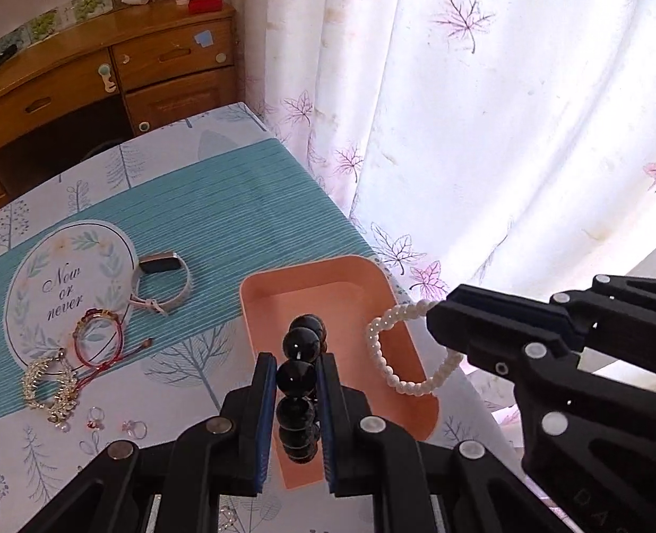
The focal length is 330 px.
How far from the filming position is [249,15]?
1.931ft

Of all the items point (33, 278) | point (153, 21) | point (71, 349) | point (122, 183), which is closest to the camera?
point (71, 349)

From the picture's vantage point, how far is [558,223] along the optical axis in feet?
0.753

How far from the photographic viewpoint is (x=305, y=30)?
1.613ft

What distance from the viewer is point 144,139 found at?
0.418 metres

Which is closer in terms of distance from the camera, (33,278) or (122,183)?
(33,278)

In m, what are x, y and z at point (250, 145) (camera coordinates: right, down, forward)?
(-0.107, -0.172, 0.429)

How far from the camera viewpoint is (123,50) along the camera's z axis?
0.583 m

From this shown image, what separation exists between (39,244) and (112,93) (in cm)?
62.1

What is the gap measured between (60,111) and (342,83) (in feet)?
2.580

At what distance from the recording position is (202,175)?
0.388 m

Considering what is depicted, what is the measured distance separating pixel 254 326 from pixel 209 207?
0.162 meters

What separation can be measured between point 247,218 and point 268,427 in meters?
0.306

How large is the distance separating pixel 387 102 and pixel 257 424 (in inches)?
14.41

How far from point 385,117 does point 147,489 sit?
0.398 meters

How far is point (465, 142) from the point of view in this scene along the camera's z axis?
0.317m

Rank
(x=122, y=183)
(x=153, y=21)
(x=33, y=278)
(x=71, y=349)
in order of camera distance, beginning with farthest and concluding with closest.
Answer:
1. (x=153, y=21)
2. (x=122, y=183)
3. (x=33, y=278)
4. (x=71, y=349)

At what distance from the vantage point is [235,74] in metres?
0.825

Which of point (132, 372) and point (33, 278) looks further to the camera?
point (33, 278)

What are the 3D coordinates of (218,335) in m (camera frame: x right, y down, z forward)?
(-0.101, 0.064, 0.285)

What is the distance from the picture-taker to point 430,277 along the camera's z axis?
53.3cm

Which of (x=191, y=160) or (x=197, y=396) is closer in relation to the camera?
(x=197, y=396)

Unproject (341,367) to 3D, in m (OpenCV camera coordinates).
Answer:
(0.013, 0.090, 0.283)
